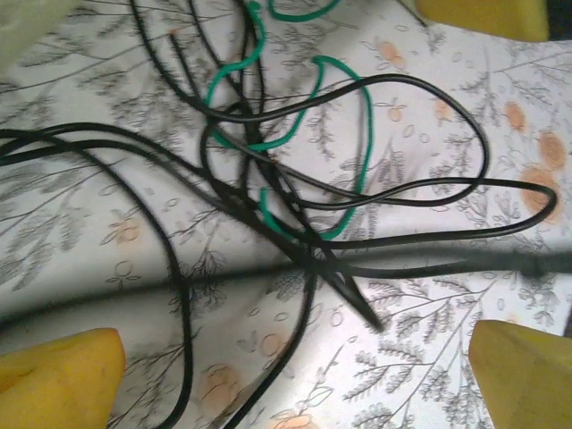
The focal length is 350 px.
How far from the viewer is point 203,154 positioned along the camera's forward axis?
0.484 feet

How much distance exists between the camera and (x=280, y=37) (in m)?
0.18

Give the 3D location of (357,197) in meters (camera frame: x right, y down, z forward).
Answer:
(0.033, -0.009, 0.170)

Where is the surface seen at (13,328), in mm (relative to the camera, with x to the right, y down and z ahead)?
(-89, 37, 112)

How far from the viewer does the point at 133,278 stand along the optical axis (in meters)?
0.13

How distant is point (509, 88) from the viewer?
244 millimetres

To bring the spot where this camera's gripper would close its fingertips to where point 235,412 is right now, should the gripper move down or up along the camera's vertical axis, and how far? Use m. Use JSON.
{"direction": "down", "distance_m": 0.040}

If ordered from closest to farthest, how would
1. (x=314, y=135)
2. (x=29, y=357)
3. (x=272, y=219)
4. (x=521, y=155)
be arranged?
(x=29, y=357) < (x=272, y=219) < (x=314, y=135) < (x=521, y=155)

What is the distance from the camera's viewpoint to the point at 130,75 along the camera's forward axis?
146 millimetres

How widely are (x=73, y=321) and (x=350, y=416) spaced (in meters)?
0.12

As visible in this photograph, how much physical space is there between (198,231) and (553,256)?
22.0cm

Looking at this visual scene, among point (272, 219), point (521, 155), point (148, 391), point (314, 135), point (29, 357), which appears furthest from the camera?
point (521, 155)

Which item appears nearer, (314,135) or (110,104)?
(110,104)

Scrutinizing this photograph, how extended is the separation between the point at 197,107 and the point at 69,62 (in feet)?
0.17

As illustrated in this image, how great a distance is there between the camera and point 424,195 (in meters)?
0.19

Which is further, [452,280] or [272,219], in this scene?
[452,280]

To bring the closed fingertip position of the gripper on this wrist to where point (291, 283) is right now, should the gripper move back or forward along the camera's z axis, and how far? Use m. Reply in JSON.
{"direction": "forward", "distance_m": 0.057}

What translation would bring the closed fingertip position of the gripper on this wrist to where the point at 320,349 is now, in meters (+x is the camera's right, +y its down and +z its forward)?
(0.012, 0.023, 0.055)

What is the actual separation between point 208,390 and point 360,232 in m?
0.10

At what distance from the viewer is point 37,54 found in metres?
0.13

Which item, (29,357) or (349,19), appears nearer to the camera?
(29,357)

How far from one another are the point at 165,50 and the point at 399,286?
15.5 centimetres

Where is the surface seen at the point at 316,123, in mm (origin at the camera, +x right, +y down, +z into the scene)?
(14, -46, 175)

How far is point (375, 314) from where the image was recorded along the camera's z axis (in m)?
0.16

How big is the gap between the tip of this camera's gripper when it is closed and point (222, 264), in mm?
58

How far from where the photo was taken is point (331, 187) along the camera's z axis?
0.536ft

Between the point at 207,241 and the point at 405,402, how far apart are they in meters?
0.12
